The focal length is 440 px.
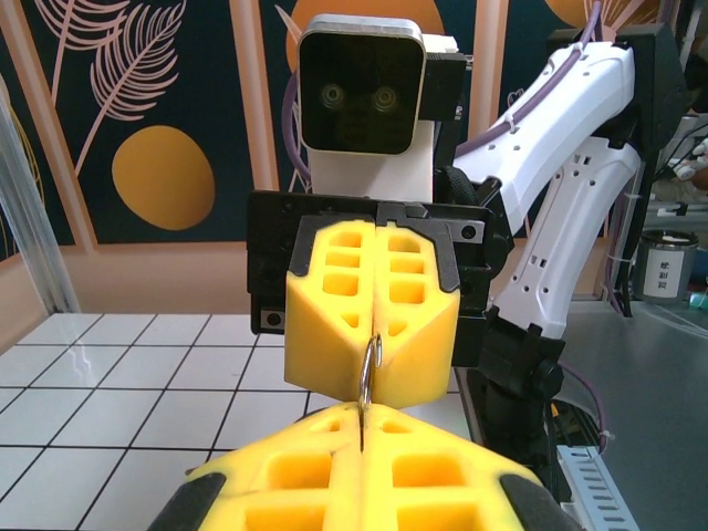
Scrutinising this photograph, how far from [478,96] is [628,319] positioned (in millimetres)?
436

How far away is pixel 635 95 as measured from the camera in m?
0.36

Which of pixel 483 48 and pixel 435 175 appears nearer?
pixel 435 175

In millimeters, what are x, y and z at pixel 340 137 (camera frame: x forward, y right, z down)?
(158, -4, -47)

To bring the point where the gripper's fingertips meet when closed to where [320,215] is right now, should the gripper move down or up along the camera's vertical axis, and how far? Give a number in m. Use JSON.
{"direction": "up", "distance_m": 0.055}

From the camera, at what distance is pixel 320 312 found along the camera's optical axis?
0.370ft

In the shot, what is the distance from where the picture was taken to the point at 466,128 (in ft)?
2.25

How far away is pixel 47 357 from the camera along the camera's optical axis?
0.67m

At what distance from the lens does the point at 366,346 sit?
4.14 inches

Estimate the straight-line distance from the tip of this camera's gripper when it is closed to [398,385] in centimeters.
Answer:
1.9

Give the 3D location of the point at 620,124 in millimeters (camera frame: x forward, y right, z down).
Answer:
(384, 237, -127)

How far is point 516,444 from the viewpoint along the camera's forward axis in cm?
47.1

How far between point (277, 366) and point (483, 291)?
50.0 centimetres

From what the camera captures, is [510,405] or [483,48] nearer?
[510,405]

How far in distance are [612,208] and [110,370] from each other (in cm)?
83.2

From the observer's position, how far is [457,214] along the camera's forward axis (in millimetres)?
183

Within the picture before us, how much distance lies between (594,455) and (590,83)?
0.38 metres

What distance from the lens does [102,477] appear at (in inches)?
18.56

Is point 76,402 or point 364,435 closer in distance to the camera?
point 364,435

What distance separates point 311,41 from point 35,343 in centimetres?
78.2

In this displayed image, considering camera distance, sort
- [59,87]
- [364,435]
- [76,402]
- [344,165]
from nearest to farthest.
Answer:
[364,435] < [344,165] < [76,402] < [59,87]

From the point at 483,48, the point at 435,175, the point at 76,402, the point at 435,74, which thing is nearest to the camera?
the point at 435,74

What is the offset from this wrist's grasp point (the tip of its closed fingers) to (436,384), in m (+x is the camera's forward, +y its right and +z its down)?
(0.027, 0.022, -0.002)

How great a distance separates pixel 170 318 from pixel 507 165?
0.64 m

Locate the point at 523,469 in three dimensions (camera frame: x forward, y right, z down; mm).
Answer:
(66, 26, 31)

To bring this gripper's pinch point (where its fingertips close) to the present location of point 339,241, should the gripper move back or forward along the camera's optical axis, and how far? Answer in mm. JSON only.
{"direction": "forward", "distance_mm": 52}

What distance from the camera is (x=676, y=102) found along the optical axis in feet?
1.26
